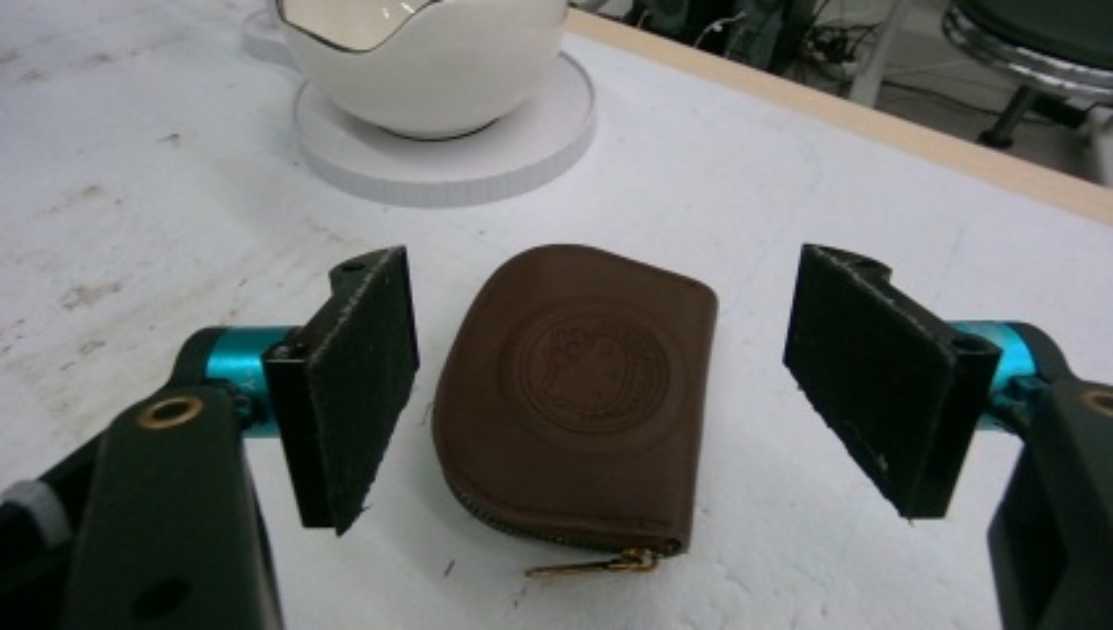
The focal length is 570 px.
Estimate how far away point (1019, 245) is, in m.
0.266
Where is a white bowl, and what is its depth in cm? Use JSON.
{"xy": [426, 66], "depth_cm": 23.3}
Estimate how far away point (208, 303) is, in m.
0.232
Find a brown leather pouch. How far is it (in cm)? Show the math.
Position in the image: (570, 392)
Edge pixels: (439, 390), (700, 419)
Span in the image = √((700 − 439)² + (419 − 390)²) = 263 px
Physical span ≈ 8.0 cm
Depth = focal length × physical span ÷ span in the image = 570 × 8.0 ÷ 263 = 17.3 cm
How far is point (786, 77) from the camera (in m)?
1.707
